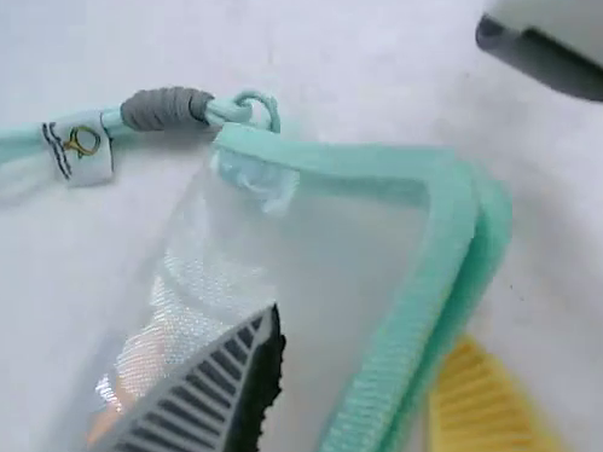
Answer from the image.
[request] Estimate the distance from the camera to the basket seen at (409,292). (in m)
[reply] no basket visible
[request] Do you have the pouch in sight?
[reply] yes
